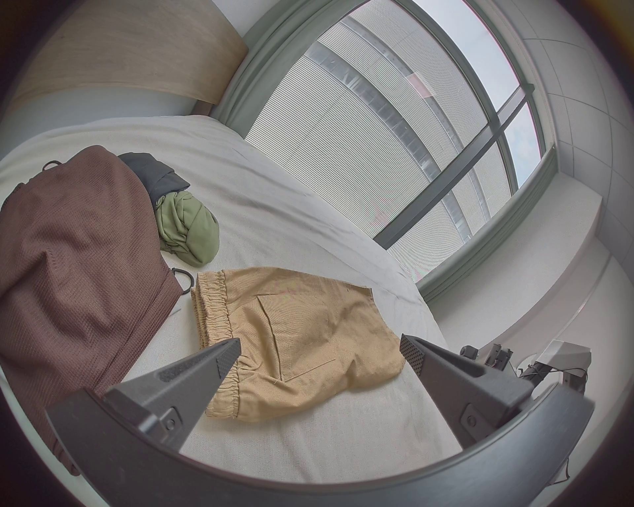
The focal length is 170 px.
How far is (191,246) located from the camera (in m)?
0.207

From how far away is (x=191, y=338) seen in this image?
0.157 meters

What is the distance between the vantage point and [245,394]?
122 millimetres

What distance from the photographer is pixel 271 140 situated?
98.0 centimetres

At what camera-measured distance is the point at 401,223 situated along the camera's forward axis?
137.8cm

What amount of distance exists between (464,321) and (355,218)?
1.621 metres

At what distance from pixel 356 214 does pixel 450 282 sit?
1342 mm

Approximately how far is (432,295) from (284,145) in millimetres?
2061

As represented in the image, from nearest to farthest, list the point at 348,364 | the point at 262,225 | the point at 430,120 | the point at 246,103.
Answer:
1. the point at 348,364
2. the point at 262,225
3. the point at 246,103
4. the point at 430,120

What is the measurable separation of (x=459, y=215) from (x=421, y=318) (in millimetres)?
1172

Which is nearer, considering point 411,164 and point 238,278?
point 238,278

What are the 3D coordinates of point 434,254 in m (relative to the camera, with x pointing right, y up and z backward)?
(1.205, -0.004, -1.540)

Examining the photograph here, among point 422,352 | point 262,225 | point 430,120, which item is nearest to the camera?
point 422,352

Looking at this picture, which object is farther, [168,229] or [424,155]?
[424,155]

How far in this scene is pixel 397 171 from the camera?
1176mm

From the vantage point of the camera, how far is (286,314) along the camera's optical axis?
8.92 inches

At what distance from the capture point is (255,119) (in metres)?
0.847

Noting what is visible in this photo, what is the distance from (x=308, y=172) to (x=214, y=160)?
0.795 m

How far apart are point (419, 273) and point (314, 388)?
6.147 feet

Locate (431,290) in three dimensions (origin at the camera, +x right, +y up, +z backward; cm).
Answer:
(129.3, -41.7, -168.4)

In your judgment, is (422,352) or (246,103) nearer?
(422,352)

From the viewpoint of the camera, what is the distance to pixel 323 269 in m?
0.457

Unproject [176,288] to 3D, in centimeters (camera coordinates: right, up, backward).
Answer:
(-17.3, -4.3, -17.2)
